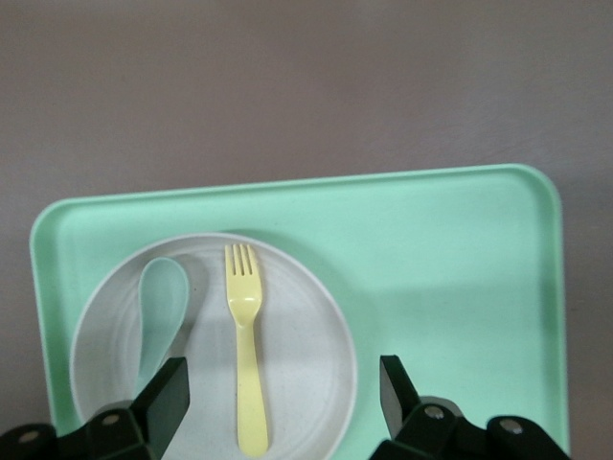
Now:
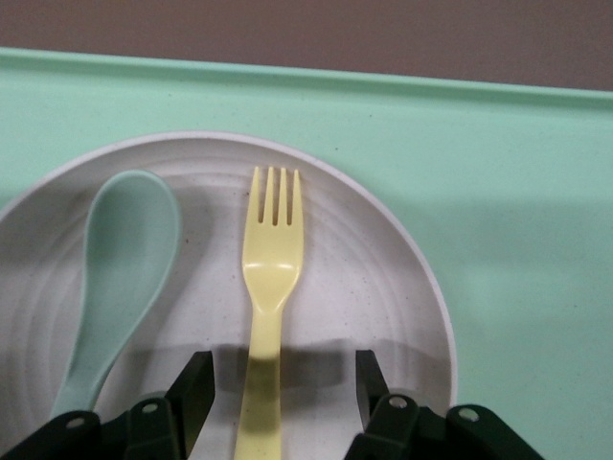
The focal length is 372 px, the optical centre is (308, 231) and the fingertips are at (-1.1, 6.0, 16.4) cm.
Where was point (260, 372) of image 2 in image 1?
[244, 360]
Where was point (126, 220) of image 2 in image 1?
[159, 281]
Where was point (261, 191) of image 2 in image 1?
[231, 257]
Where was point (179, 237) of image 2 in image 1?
[189, 287]
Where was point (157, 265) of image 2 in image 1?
[179, 305]
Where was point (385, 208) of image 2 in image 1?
[297, 262]
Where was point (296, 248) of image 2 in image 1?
[256, 287]
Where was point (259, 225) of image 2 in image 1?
[233, 276]
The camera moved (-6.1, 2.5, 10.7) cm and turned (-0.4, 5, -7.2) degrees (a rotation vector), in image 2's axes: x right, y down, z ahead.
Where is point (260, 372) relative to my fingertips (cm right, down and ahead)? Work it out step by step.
In image 1: (244, 360)
Lens distortion: small
Without the rotation = (244, 360) rotated by (0.4, -5, 7.2) degrees = (194, 349)
Parallax in x = 194 − 260 = -66 px
Pixels from centre = 194 − 308 = -114 px
Depth = (focal length × move right − pixels from centre × move ahead) ÷ parallax = (372 × (-6.1) − (-114) × 10.7) ÷ (-66) = (-2269.2 − (-1219.8)) ÷ (-66) = -1049.4 ÷ (-66) = 15.9 cm
Right of the camera = (x − centre x) × depth ÷ focal length = (260 − 308) × 15.9 ÷ 372 = -2.1 cm
Down from the camera = (y − centre y) × depth ÷ focal length = (372 − 231) × 15.9 ÷ 372 = 6.0 cm
Offset = (right, down, depth) − fingertips = (-2.1, 6.0, 15.9) − (-1.1, 6.0, 16.4) = (-1.0, 0.0, -0.5) cm
Between the fingers? yes
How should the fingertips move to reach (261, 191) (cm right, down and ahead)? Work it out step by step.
In image 1: (231, 257)
Lens distortion: small
Without the rotation = (231, 257) rotated by (0.4, -5, 7.2) degrees = (194, 243)
Parallax in x = 194 − 261 = -67 px
Pixels from centre = 194 − 308 = -114 px
Depth = (focal length × move right − pixels from centre × move ahead) ÷ parallax = (372 × (-6.1) − (-114) × 10.7) ÷ (-67) = (-2269.2 − (-1219.8)) ÷ (-67) = -1049.4 ÷ (-67) = 15.7 cm
Right of the camera = (x − centre x) × depth ÷ focal length = (261 − 308) × 15.7 ÷ 372 = -2.0 cm
Down from the camera = (y − centre y) × depth ÷ focal length = (191 − 231) × 15.7 ÷ 372 = -1.7 cm
Offset = (right, down, depth) − fingertips = (-2.0, -1.7, 15.7) − (-1.1, 6.0, 16.4) = (-0.9, -7.7, -0.7) cm
Between the fingers? no
